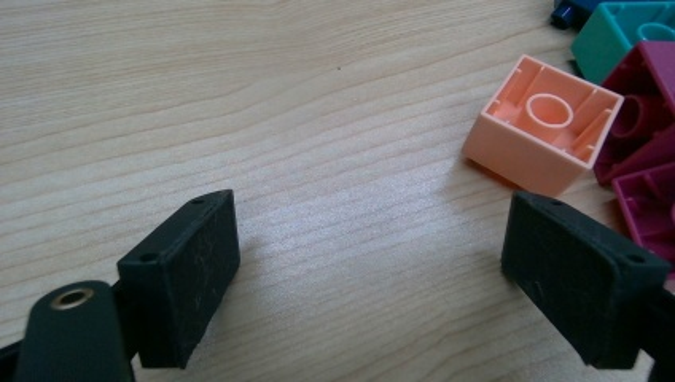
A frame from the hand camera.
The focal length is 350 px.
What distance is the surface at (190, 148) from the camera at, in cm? ~12.2 centimeters
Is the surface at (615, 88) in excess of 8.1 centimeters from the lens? Yes
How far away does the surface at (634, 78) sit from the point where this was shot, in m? ~0.108 meters
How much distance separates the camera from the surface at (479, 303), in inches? ~3.8 inches
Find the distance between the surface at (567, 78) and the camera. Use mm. ~105 millimeters
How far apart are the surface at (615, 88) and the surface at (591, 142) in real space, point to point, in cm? ~3.5 centimeters
